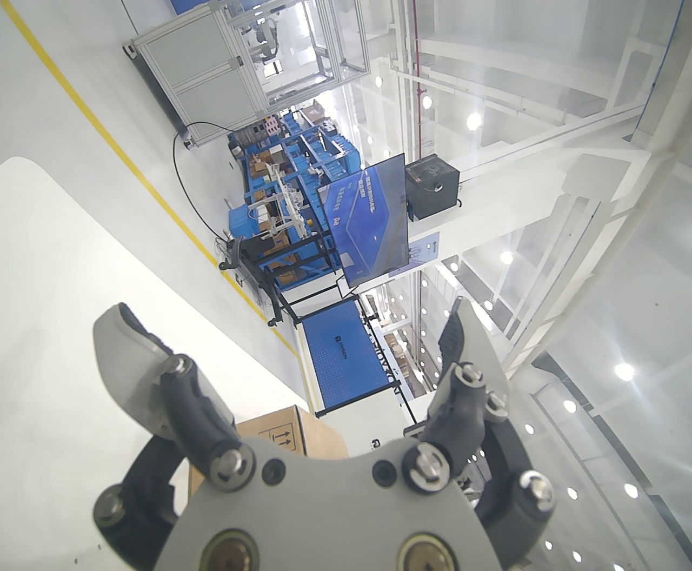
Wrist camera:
1. Please tell me the depth of pixel (124, 113) as seen from the camera.
[A] 5.5 feet [B] 11.4 feet
A
2. What distance is pixel (293, 372) from the camera at?
[A] 10.5 feet [B] 5.0 feet
A
3. camera to pixel (139, 143) distance pls
[A] 19.7 feet [B] 10.6 feet [C] 5.7 feet [D] 3.1 feet
C
4. the depth at pixel (404, 81)?
[A] 14.1 feet [B] 9.9 feet [C] 6.9 feet [D] 4.9 feet
A
5. Can you estimate how far pixel (72, 265) is from pixel (199, 61)?
[A] 1.0 feet [B] 9.8 feet [C] 4.6 feet [D] 2.2 feet
B
